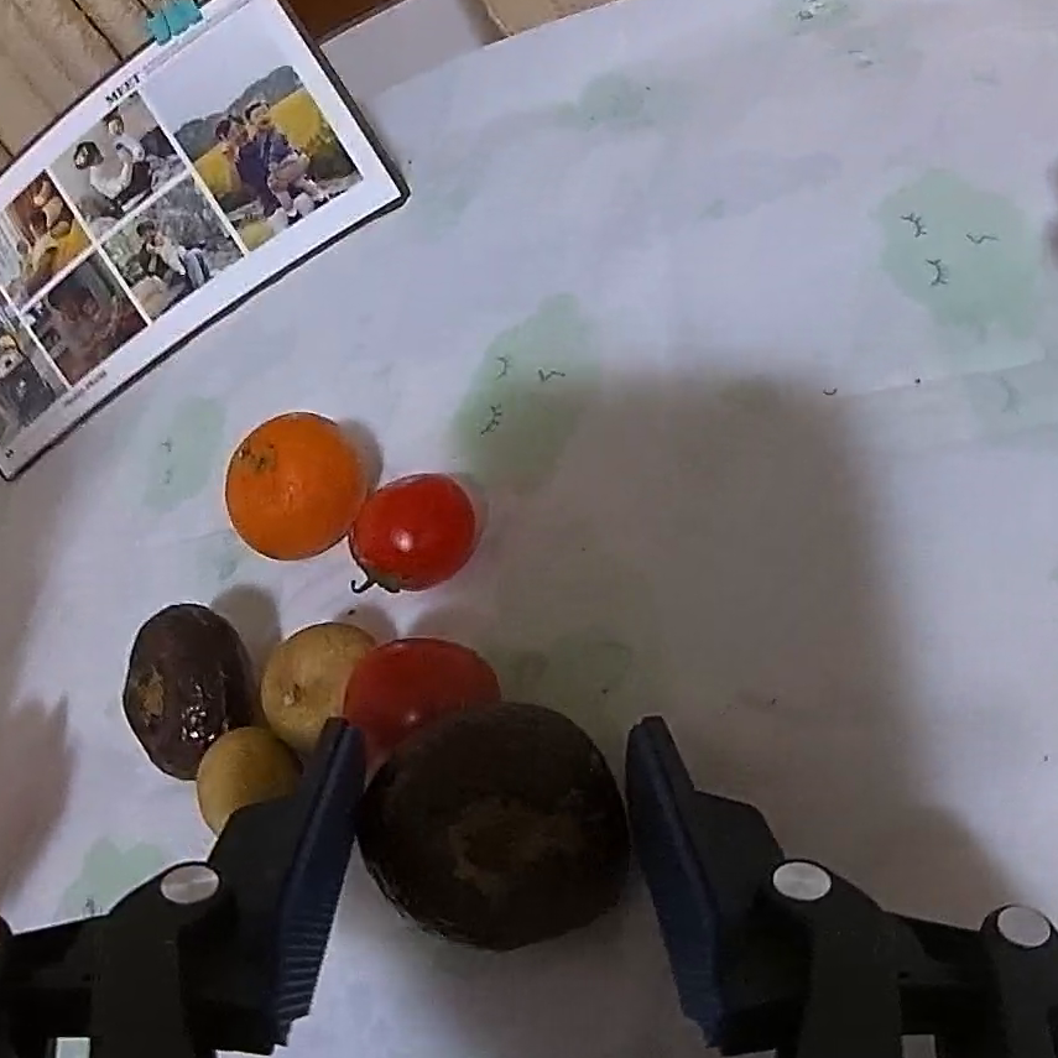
the orange fruit at (293, 490) aperture needed	0.038 meters
true distance the dark brown fruit at (493, 824) to the orange fruit at (293, 490)	0.110 meters
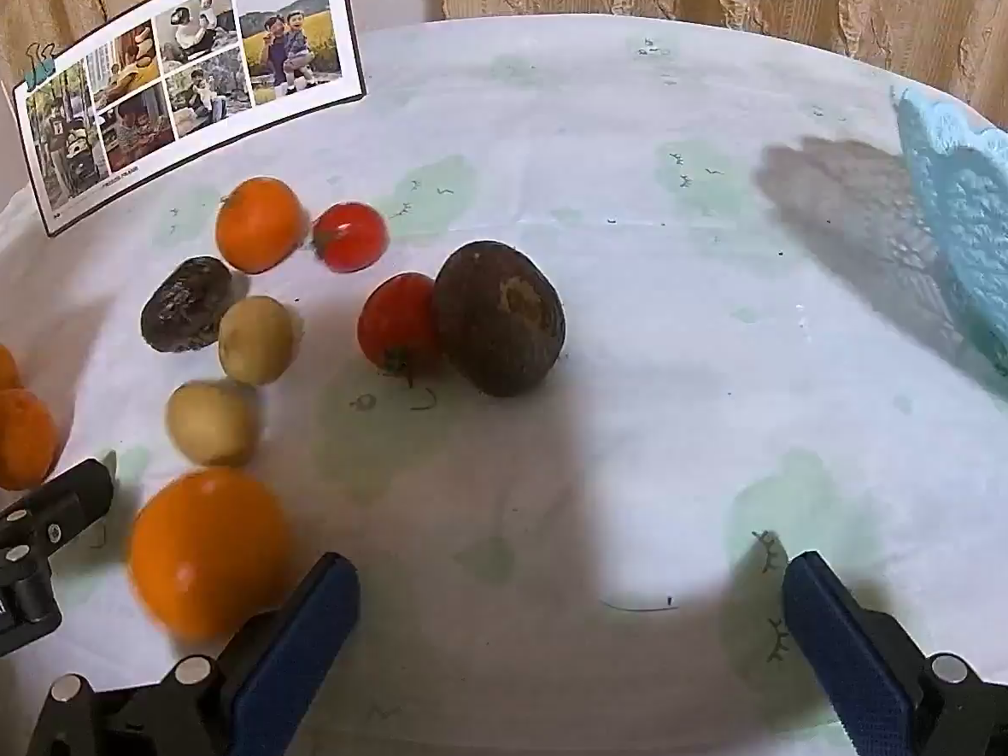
the dark round fruit at (501, 321) aperture needed	0.039 meters
true distance the red tomato at (349, 237) to the dark round fruit at (501, 321)	0.079 meters
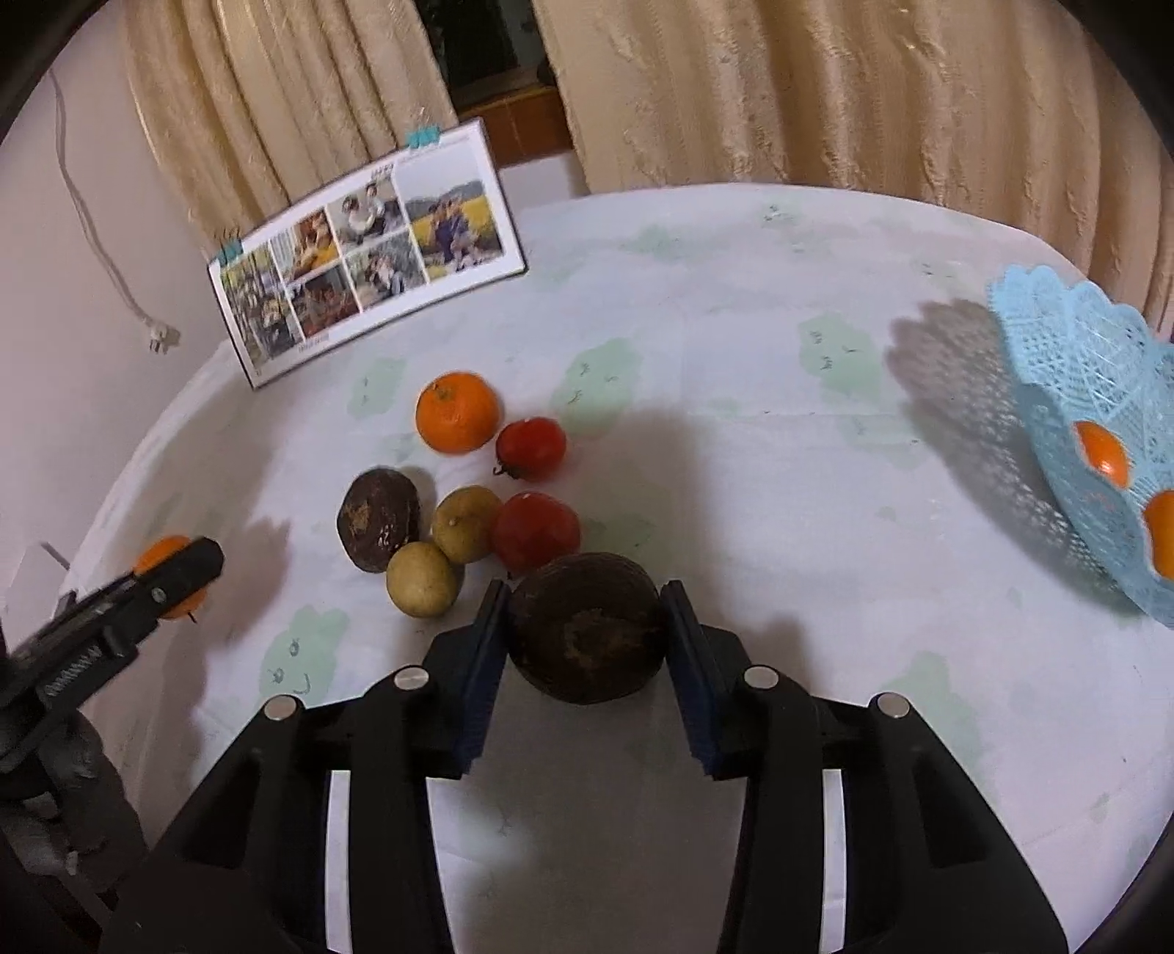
true distance the orange fruit at (458, 412) to the dark brown round fruit at (588, 637)	0.122 meters
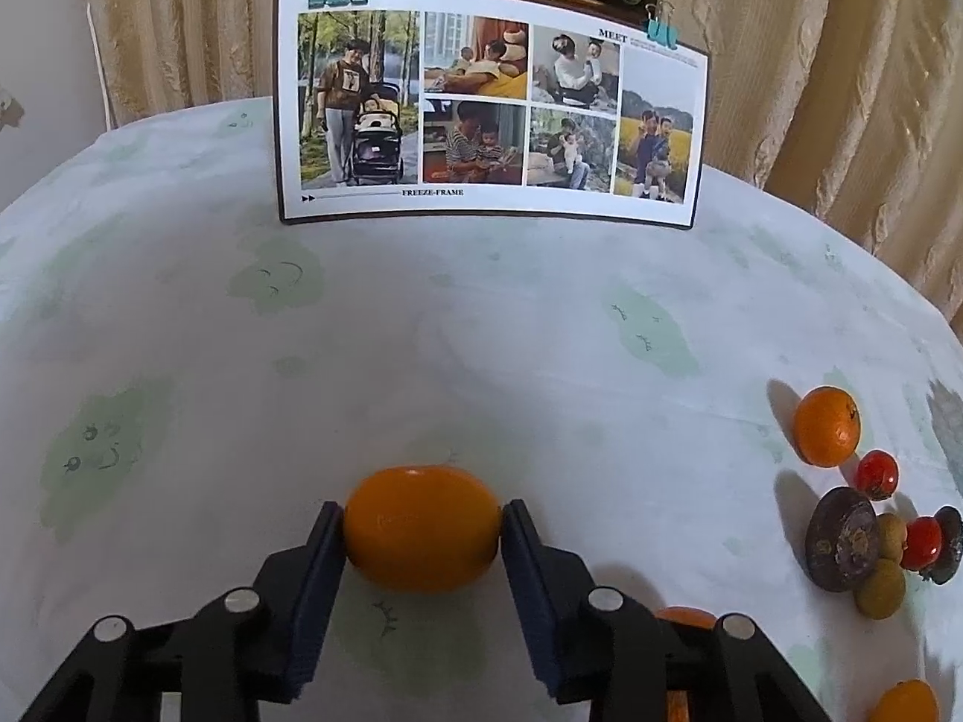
true distance the large orange at (421, 527) to the cloth at (608, 372)	0.121 meters
